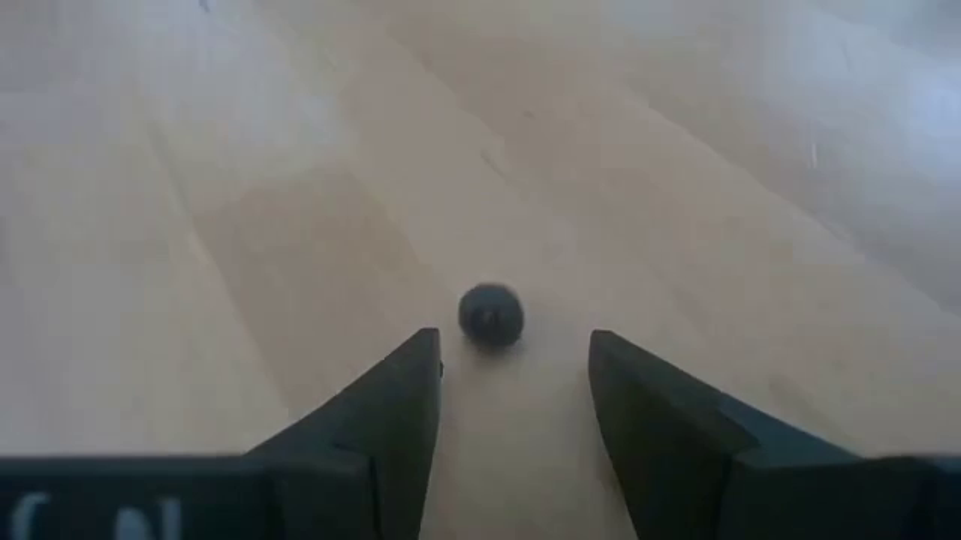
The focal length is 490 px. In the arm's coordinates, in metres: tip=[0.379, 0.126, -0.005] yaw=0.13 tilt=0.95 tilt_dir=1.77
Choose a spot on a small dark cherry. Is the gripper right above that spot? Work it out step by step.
Small dark cherry: at (491, 314)
Going straight down, the gripper lands at: (529, 366)
Offset right in the image: about -0.009 m
Offset up in the image: about 0.009 m
Image right, in the arm's axes = (cos(yaw), sin(yaw)) = (cos(0.13), sin(0.13)) = (0.992, 0.130)
Image up, in the arm's axes = (-sin(yaw), cos(yaw)) = (-0.130, 0.992)
Move = offset right * image right + offset up * image up = -0.009 * (0.992, 0.130) + 0.009 * (-0.130, 0.992) = (-0.010, 0.008) m
Target = tip + move = (0.379, 0.126) + (-0.010, 0.008) = (0.369, 0.134) m
Distance to move = sqrt((-0.010)^2 + 0.008^2) = 0.013 m
Lined up (within 0.02 m)? 0.013 < 0.02, so yes
